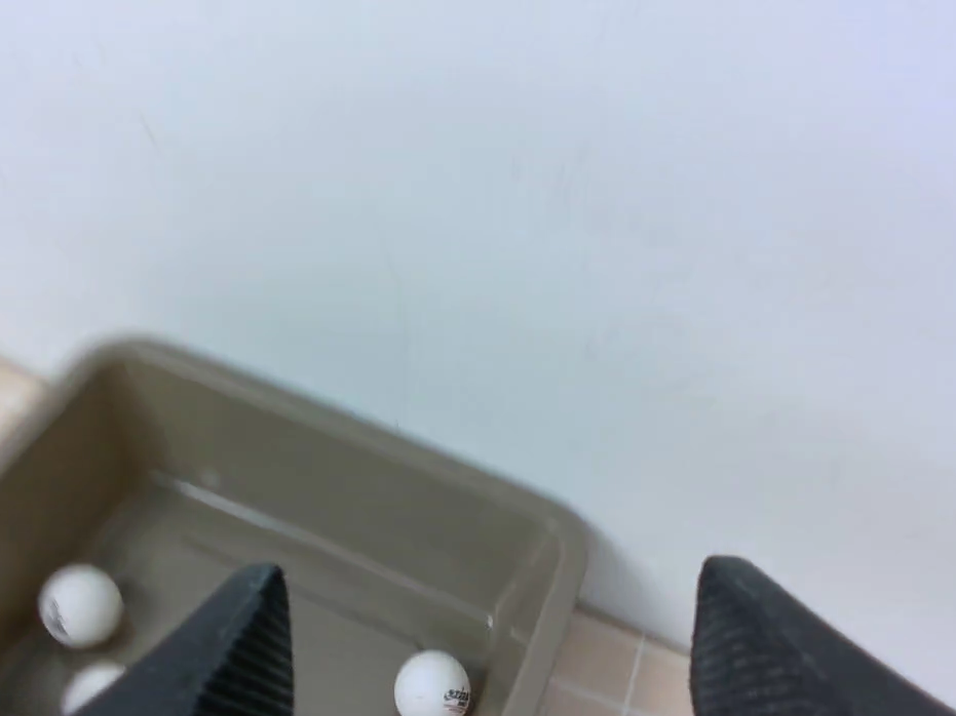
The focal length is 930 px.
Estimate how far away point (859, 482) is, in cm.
40.9
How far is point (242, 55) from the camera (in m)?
0.372
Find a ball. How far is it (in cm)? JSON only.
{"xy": [431, 685], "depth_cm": 48.2}
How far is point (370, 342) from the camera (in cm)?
47.0
